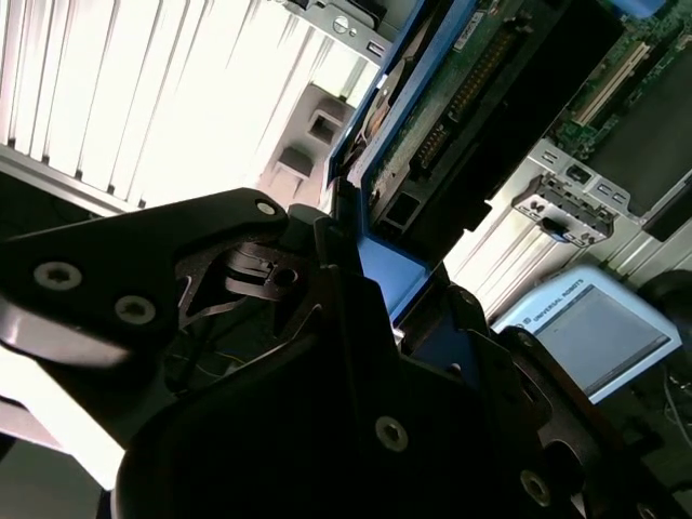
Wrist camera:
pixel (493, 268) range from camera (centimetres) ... 56.1
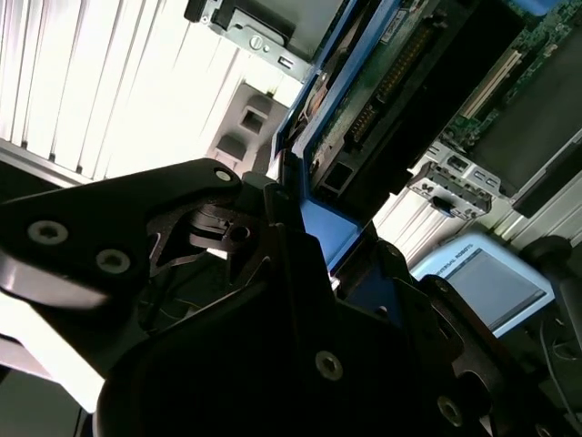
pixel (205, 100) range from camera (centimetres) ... 46.7
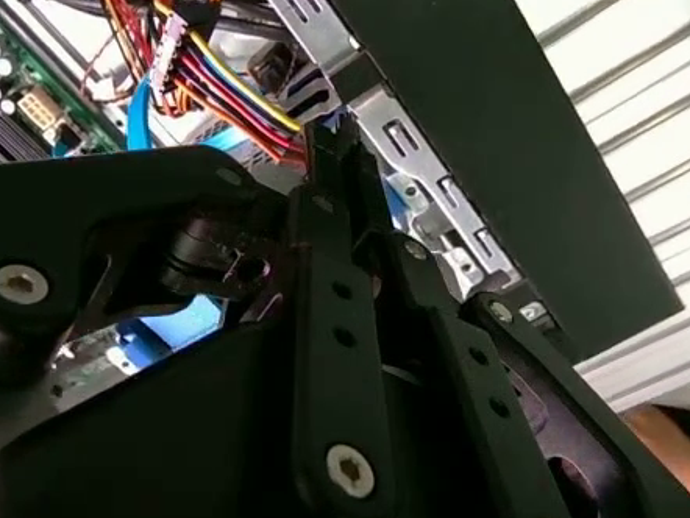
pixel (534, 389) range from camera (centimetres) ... 11.6
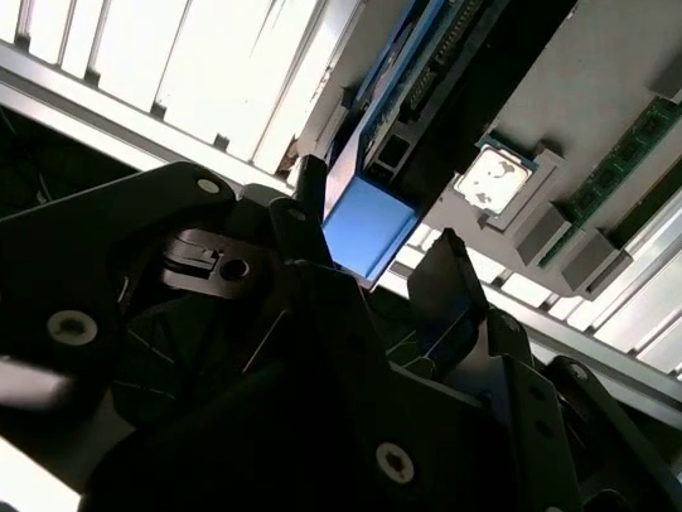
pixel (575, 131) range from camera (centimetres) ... 27.4
